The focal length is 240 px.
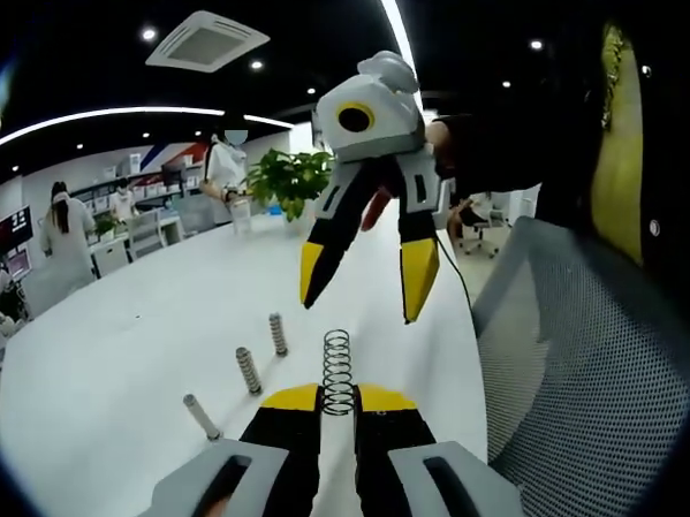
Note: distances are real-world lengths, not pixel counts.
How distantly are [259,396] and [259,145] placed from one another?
6852mm

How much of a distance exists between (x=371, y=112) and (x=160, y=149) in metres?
6.136

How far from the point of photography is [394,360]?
0.259 meters

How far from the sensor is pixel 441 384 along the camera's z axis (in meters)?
0.216

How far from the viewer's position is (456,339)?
0.282 m

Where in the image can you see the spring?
[339, 372]

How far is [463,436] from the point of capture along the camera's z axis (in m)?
0.150

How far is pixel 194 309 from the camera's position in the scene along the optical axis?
39.1cm

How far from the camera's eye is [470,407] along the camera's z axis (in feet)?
0.590

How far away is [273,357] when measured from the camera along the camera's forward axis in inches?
10.75

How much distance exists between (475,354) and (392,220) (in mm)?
864

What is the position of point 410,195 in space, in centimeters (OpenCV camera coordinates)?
(4.6, -4.5, 16.3)

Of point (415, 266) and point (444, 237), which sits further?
point (444, 237)

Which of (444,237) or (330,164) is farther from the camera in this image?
(330,164)

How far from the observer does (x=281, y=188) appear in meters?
0.809

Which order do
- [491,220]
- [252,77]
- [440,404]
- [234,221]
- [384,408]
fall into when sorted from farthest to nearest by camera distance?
[252,77]
[491,220]
[234,221]
[440,404]
[384,408]

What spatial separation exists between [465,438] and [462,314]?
8.34 inches

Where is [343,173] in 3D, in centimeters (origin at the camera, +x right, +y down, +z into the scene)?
(-0.1, -7.5, 20.4)
